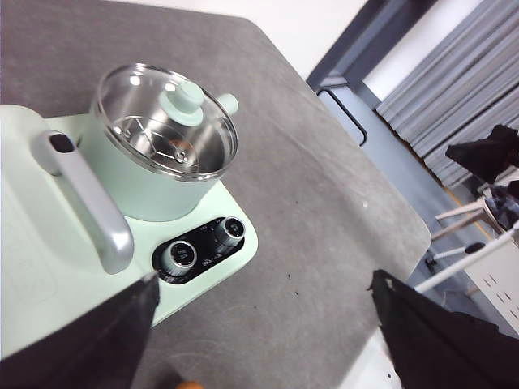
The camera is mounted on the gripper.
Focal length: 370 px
Work out how much the end effector should move sideways and vertically to point at the lid near (165, 121). [centimetres]

10.6 cm left, then 0.8 cm up

